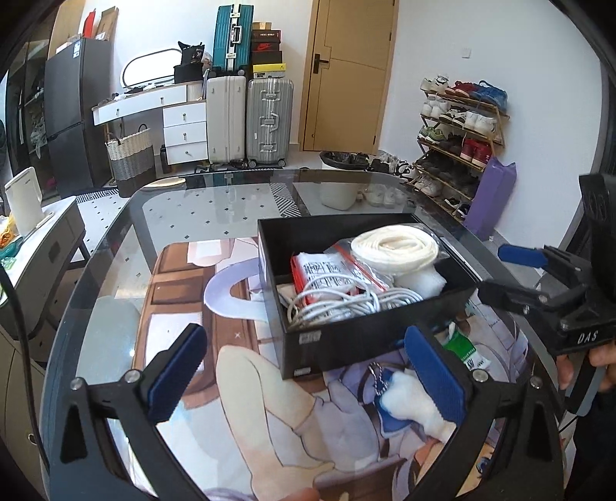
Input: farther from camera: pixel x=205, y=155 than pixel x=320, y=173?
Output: Yes
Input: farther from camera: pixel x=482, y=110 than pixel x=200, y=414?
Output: Yes
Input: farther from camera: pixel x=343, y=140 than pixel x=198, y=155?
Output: Yes
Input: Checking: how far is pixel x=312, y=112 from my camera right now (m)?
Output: By my estimate, pixel x=312, y=112 is 1.99 metres from the camera.
